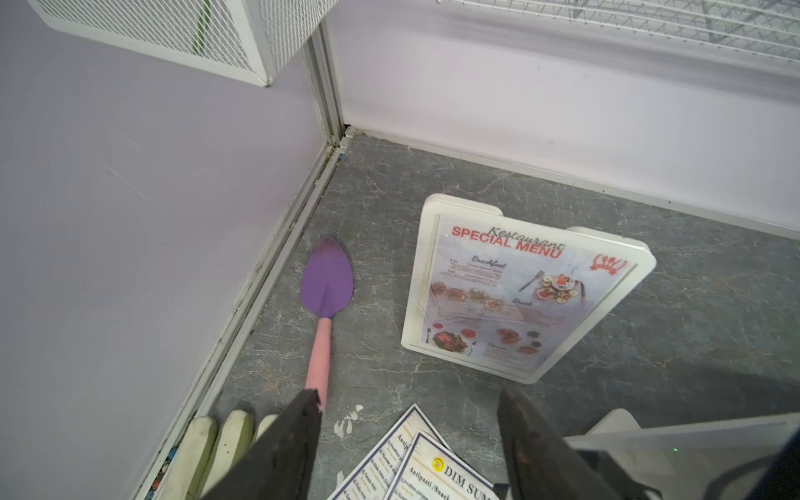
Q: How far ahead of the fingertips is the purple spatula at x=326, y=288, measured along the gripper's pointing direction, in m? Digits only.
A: 0.262
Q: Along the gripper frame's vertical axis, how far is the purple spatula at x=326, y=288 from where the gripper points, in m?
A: 0.138 down
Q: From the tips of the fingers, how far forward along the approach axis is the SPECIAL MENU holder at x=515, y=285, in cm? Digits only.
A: 14.0
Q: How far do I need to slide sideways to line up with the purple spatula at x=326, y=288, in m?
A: 0.107 left
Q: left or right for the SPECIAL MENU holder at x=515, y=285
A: right
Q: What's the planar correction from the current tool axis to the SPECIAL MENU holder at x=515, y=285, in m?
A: 0.097 right and 0.050 down
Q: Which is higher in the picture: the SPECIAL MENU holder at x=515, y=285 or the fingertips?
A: the SPECIAL MENU holder at x=515, y=285
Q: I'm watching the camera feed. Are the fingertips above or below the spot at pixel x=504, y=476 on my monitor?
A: above
